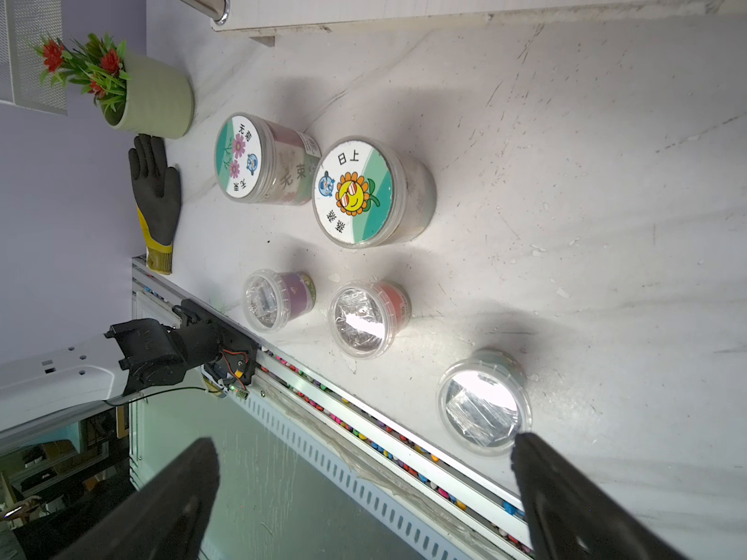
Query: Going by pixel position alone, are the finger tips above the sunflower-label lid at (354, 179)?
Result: No.
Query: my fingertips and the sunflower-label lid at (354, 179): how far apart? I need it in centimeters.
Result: 19.5 centimeters.
